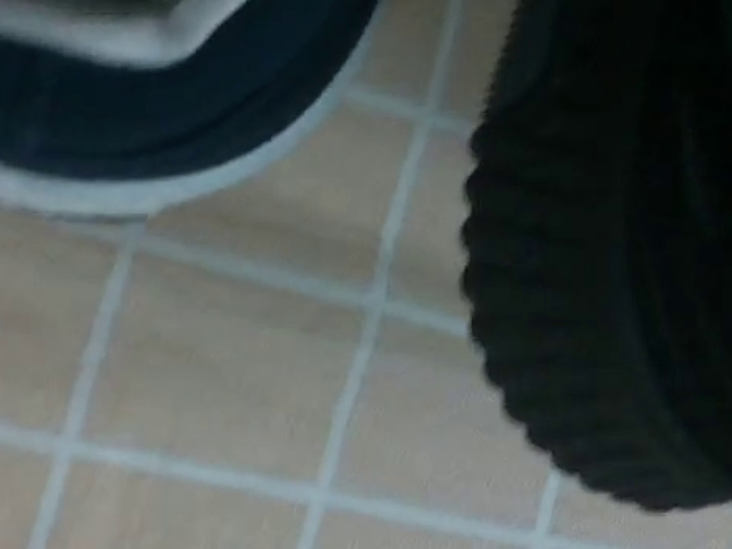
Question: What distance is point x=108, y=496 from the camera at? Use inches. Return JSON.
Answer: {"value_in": 10.8}

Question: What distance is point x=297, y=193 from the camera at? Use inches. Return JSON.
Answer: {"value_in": 11.2}

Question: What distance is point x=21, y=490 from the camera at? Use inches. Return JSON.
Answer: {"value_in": 10.7}

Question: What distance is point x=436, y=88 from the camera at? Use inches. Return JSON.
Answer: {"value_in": 11.5}

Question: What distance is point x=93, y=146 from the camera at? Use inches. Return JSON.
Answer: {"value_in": 6.5}

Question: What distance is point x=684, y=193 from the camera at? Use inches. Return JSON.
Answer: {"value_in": 6.9}

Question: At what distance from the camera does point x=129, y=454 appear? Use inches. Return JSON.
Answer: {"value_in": 10.8}

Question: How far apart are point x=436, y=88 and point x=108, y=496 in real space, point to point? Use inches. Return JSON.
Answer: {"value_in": 4.0}

